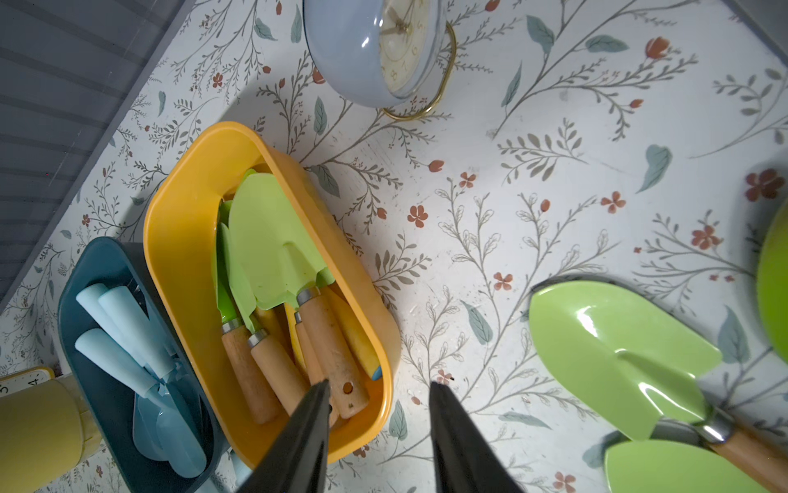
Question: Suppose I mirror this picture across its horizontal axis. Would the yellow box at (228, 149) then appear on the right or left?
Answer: Left

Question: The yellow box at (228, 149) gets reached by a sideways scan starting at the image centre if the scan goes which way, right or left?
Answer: Left

